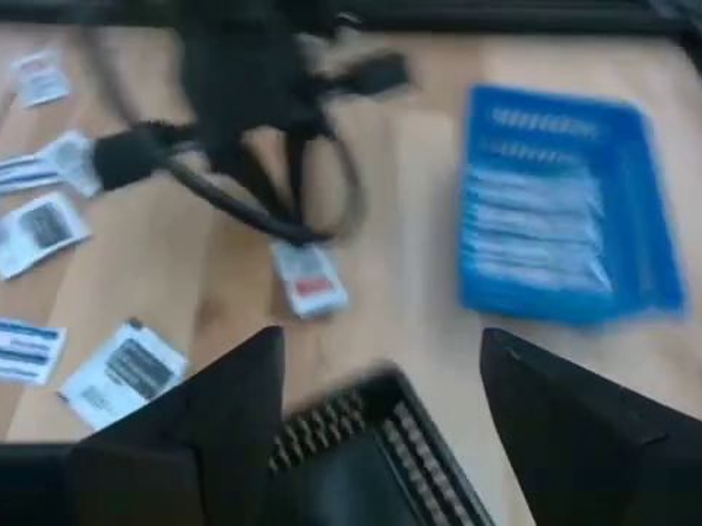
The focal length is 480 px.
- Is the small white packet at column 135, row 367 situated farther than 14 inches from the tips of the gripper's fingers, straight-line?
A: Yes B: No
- B
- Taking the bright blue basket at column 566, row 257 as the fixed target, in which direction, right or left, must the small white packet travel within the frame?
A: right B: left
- A
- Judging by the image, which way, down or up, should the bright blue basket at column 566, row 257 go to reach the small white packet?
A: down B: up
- A
